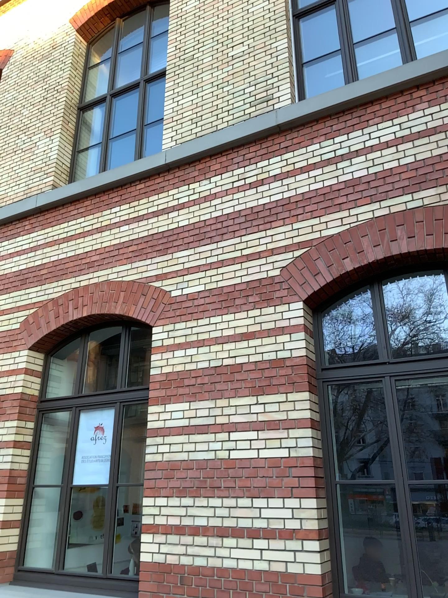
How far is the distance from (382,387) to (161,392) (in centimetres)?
198

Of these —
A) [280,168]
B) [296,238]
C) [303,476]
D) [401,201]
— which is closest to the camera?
[303,476]

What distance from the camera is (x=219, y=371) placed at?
4.38 m

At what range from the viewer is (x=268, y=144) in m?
4.97

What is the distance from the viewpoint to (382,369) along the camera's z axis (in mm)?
3959

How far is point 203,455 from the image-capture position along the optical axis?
4.19m

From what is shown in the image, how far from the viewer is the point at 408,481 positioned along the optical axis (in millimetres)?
3598

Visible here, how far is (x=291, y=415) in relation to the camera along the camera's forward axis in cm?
393

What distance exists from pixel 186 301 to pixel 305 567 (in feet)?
8.04

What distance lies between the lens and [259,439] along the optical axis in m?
3.99

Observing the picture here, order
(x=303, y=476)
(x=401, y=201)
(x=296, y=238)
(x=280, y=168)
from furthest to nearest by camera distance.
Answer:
(x=280, y=168), (x=296, y=238), (x=401, y=201), (x=303, y=476)

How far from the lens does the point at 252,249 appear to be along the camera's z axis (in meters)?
4.64

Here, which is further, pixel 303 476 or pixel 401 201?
pixel 401 201

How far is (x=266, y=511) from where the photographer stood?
3.76 meters

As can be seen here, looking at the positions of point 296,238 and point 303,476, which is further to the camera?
point 296,238

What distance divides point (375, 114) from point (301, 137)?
0.71 m

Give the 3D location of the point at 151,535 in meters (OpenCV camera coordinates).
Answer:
(-0.60, 2.03, 4.15)

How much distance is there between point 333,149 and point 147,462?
3.31 metres

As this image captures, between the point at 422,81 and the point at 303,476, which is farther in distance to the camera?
the point at 422,81

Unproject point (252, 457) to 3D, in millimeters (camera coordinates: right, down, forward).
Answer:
(232, 1322, 3971)

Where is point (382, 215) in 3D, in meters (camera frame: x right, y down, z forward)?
(1.34, -0.65, 4.15)

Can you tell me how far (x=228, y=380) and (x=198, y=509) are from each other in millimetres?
1061

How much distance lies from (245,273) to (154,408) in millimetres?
1511
